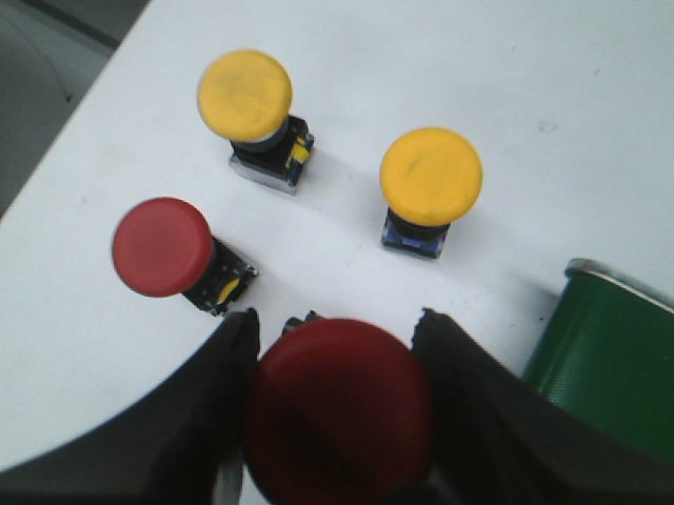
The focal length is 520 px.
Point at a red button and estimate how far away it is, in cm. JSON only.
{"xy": [162, 242], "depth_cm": 19.5}
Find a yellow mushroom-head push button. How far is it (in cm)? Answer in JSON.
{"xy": [244, 88], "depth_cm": 20.5}
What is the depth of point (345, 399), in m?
0.105
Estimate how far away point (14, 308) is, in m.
0.273
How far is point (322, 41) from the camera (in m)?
0.294
